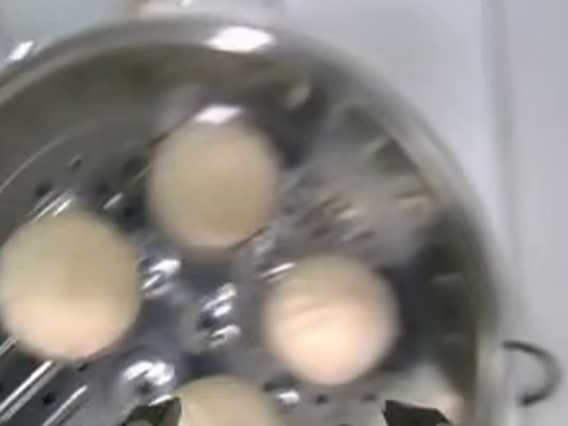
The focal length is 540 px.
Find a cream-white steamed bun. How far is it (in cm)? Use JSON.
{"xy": [66, 279], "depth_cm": 26.4}
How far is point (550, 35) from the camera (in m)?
0.612
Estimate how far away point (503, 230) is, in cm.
55.3
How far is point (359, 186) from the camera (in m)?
0.326
